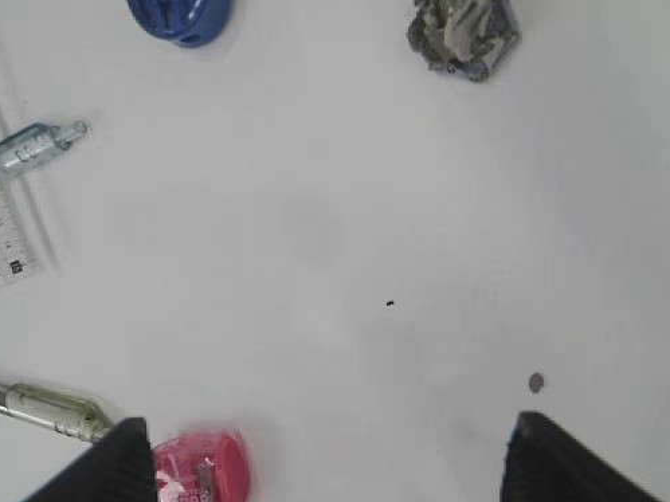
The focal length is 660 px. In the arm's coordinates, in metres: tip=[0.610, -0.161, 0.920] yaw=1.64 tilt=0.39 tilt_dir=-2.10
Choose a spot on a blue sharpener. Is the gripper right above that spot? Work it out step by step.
Blue sharpener: pixel (187, 22)
Spot straight below the gripper: (433, 294)
Offset right in the picture ≈ -0.090 m
Offset up in the picture ≈ 0.096 m
Picture right, in the arm's axes = (cos(yaw), sin(yaw)) = (cos(1.64), sin(1.64)) = (-0.069, 0.998)
Picture up, in the arm's axes = (-sin(yaw), cos(yaw)) = (-0.998, -0.069)
Move = offset right · picture right + offset up · picture up = -0.090 · (-0.069, 0.998) + 0.096 · (-0.998, -0.069) = (-0.090, -0.096) m
New position = tip + move = (0.610, -0.161) + (-0.090, -0.096) = (0.520, -0.257) m
Distance to move = √((-0.090)² + (-0.096)²) = 0.132 m
Lined up (within 0.02 m)? 0.132 ≥ 0.02, so no
